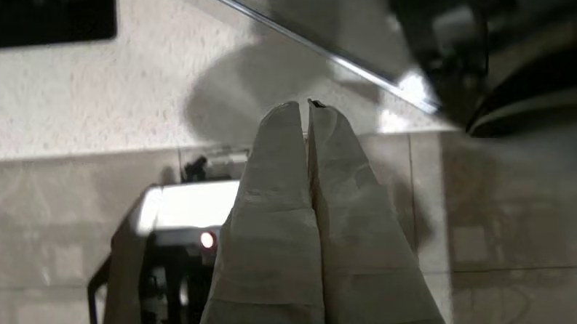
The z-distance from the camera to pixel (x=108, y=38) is 38.0 cm.
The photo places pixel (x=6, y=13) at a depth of 38.4 cm.
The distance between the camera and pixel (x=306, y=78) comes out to 37.6 cm.
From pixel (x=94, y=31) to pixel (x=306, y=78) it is 18.3 cm.
